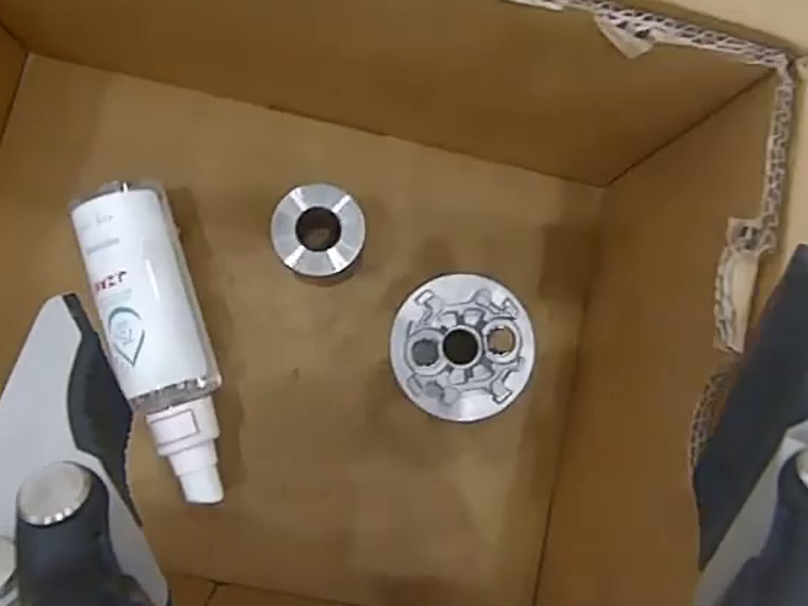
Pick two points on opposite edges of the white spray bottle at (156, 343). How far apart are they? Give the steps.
Physical span ≈ 14.0 cm
Edges: (110, 187), (204, 503)
Apparent span = sqrt((204 - 110)^2 + (503 - 187)^2) = 330 px
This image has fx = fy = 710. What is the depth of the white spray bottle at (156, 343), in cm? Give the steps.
Distance = focal length * physical span / apparent span = 710 * 14.0 / 330 = 30.1 cm
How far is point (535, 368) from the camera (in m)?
0.35
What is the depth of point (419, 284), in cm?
34.9
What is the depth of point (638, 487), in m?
0.27
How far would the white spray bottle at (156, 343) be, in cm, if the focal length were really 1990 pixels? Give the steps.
Distance = focal length * physical span / apparent span = 1990 * 14.0 / 330 = 84.4 cm
